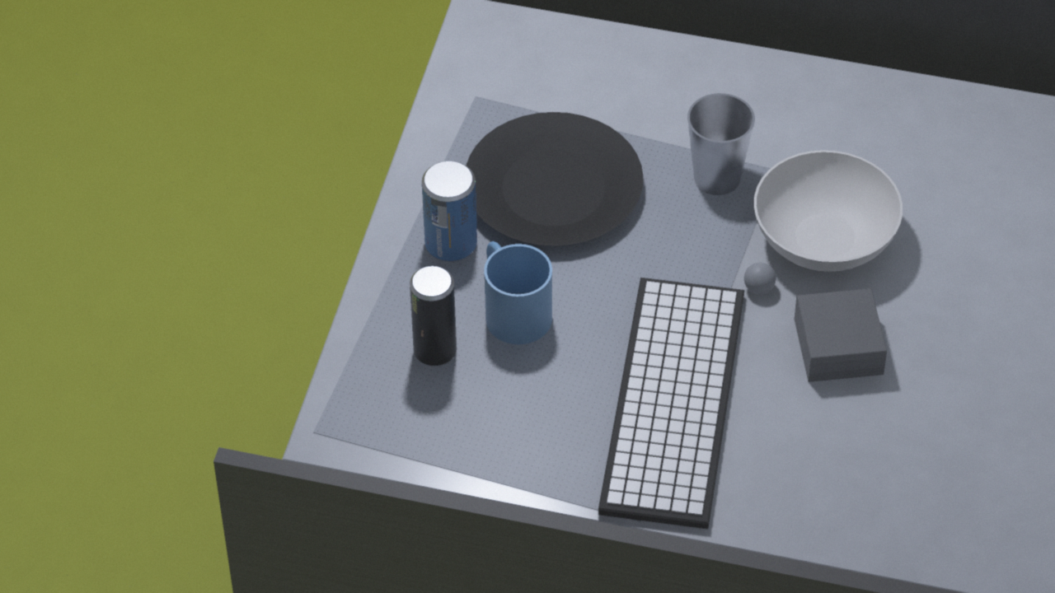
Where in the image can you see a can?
[449,211]

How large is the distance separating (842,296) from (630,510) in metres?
0.398

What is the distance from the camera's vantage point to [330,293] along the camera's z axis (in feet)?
15.449

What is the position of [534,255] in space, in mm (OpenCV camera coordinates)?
(9, -50, 3622)

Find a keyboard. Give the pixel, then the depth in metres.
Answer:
(672, 403), 3.560 metres

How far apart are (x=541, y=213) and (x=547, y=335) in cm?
19.5

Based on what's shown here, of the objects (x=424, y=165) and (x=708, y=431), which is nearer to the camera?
(x=708, y=431)

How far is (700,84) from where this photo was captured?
12.847 feet

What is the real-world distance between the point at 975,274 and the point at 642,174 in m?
0.439

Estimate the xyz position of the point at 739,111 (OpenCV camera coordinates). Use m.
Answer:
(0.268, -0.234, 3.753)

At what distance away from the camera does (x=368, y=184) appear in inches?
191.14

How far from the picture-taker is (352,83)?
500.0cm

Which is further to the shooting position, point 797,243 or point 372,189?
point 372,189

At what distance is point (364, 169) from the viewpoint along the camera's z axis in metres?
4.877

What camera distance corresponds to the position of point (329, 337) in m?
3.648

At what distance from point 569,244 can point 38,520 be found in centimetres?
113.7

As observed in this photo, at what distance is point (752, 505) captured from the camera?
348.3cm

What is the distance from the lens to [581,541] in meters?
3.203

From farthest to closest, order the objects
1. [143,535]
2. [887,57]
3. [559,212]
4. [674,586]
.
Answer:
[143,535], [887,57], [559,212], [674,586]
